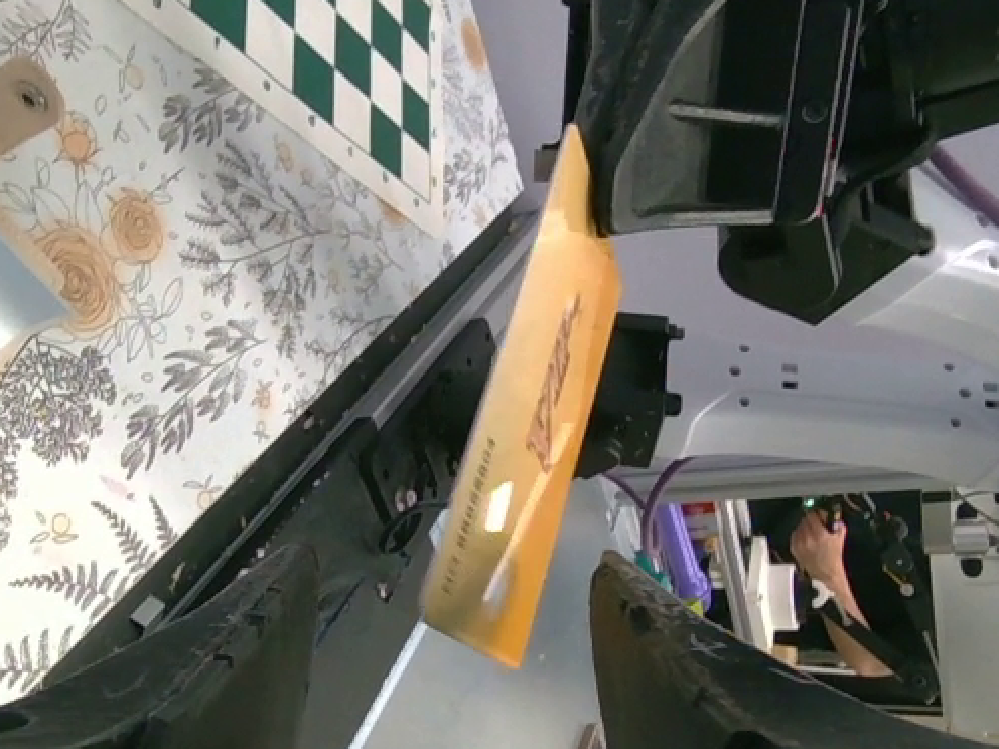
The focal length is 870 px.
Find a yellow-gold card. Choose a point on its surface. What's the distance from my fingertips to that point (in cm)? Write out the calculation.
Where the fingertips would meet: at (448, 563), depth ≈ 14.9 cm
Yellow-gold card: at (484, 584), depth ≈ 15.1 cm
Forward = object depth − fingertip depth = 15.1 − 14.9 = 0.2 cm
Right of the fingertips ≈ 0.6 cm
Down from the fingertips ≈ 0.4 cm
Total distance = √(forward² + right² + down²) = √(0.2² + 0.6² + 0.4²) = 0.7 cm
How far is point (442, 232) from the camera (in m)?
0.598
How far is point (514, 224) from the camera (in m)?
0.725
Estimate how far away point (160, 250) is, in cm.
36.1
